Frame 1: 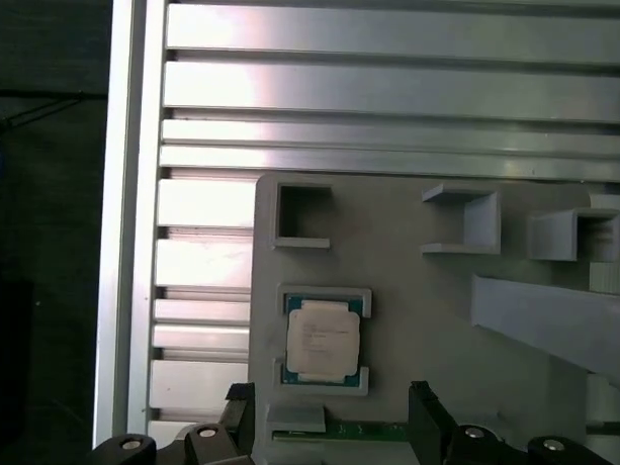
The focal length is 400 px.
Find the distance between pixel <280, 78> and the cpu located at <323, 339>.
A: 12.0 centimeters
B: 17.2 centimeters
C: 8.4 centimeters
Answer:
B: 17.2 centimeters
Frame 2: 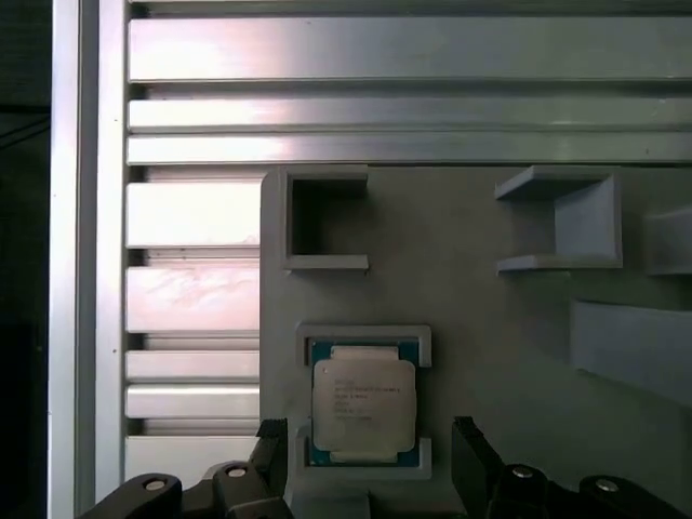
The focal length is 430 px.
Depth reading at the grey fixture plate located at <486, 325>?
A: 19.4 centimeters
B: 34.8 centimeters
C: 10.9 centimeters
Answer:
A: 19.4 centimeters
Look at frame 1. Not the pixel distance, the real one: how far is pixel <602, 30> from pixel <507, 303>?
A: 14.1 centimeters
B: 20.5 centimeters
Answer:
B: 20.5 centimeters
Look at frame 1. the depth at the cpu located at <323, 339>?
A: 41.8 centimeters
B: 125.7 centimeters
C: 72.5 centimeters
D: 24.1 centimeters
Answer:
D: 24.1 centimeters
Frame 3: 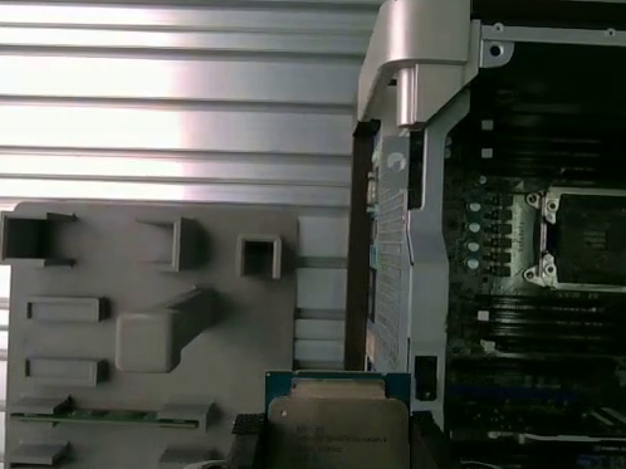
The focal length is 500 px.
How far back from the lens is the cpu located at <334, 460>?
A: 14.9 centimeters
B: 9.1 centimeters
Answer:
A: 14.9 centimeters
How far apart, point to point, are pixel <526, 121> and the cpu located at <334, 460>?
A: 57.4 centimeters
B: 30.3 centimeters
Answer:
B: 30.3 centimeters
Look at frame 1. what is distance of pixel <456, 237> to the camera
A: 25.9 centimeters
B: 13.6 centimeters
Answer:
A: 25.9 centimeters
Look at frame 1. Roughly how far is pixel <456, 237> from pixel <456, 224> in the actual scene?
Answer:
0.8 centimeters
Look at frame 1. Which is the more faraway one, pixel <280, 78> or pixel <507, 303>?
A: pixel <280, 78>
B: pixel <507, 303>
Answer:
A: pixel <280, 78>
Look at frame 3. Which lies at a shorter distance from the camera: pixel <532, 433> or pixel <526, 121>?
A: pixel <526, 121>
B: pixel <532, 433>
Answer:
B: pixel <532, 433>
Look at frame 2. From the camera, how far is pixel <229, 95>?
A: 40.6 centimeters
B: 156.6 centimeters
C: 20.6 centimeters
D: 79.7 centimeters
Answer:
C: 20.6 centimeters
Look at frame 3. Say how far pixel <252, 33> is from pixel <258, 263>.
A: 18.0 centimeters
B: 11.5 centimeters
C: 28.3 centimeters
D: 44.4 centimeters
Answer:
A: 18.0 centimeters
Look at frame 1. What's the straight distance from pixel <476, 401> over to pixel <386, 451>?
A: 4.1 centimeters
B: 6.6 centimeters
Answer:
B: 6.6 centimeters
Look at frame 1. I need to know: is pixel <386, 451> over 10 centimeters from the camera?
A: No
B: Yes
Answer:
B: Yes
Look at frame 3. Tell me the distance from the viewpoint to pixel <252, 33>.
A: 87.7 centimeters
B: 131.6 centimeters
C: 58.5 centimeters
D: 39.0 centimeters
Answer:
D: 39.0 centimeters
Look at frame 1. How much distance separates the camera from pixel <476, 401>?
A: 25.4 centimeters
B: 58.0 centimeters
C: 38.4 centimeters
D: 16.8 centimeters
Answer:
A: 25.4 centimeters
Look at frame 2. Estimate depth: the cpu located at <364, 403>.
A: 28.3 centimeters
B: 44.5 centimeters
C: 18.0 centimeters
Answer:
C: 18.0 centimeters
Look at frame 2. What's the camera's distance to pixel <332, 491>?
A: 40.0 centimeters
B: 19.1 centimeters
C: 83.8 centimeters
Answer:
B: 19.1 centimeters
